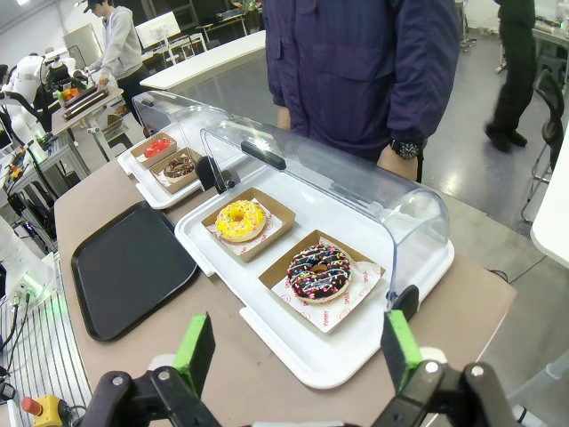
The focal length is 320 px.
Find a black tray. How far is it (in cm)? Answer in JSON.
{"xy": [131, 266], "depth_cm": 62.2}
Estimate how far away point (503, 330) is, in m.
0.97
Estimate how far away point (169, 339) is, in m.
0.48
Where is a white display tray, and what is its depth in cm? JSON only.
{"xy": [323, 360], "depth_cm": 39.1}
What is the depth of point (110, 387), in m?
0.08
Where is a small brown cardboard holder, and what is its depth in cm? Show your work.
Pixel: (250, 249)
Opposite edges: (220, 244), (277, 201)
Size in the image = √((277 - 220)² + (244 - 201)²) = 71 px
Actual size ≈ 13.0 cm
Distance = focal length × actual size / size in the image = 320 × 13.0 / 71 = 58.6 cm
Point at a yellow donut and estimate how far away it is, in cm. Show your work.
Pixel: (240, 222)
Opposite edges: (219, 232), (263, 210)
Size in the image = √((263 - 219)² + (232 - 210)²) = 49 px
Actual size ≈ 8.8 cm
Distance = focal length × actual size / size in the image = 320 × 8.8 / 49 = 57.5 cm
